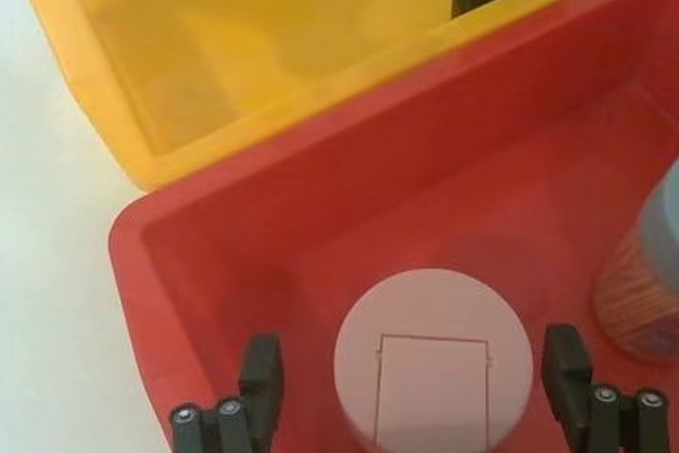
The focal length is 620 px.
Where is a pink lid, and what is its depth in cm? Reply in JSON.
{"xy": [433, 346], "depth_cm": 15.2}
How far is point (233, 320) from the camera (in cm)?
24.1
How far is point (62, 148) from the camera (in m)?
0.280
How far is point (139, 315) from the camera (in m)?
0.174
